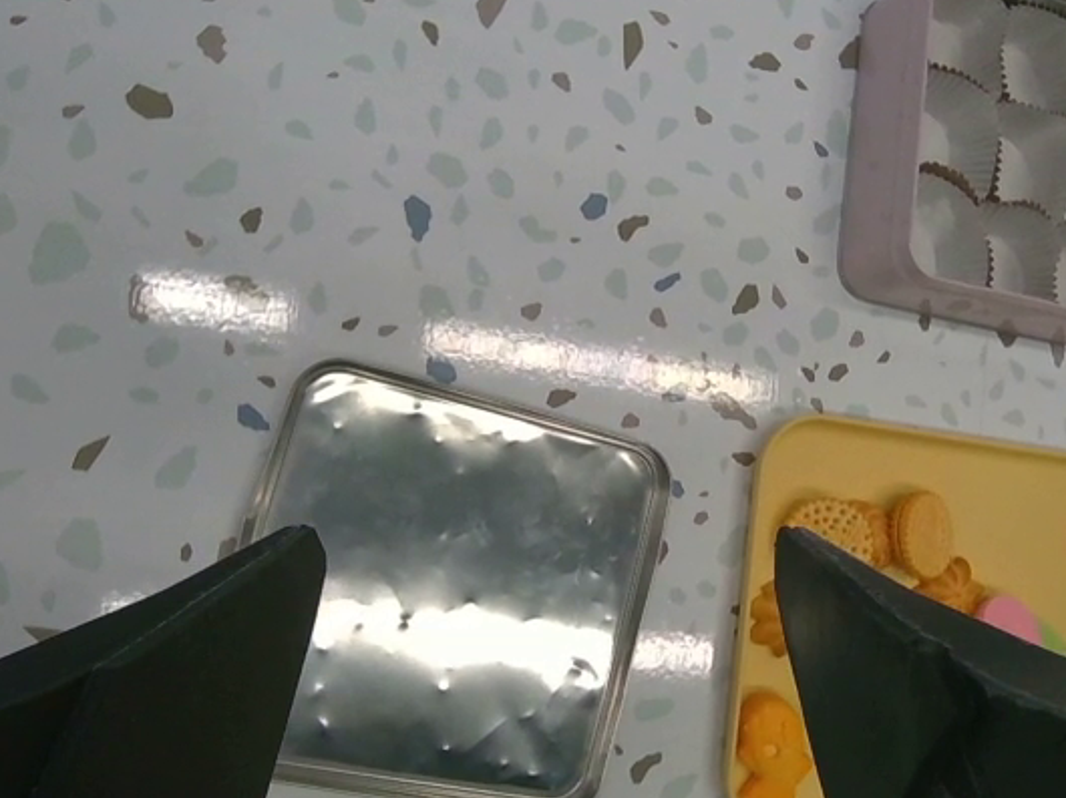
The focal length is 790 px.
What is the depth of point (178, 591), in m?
0.105
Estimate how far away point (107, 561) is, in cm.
32.6
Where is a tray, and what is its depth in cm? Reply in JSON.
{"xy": [487, 529], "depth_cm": 37.3}
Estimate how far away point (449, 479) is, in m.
0.369
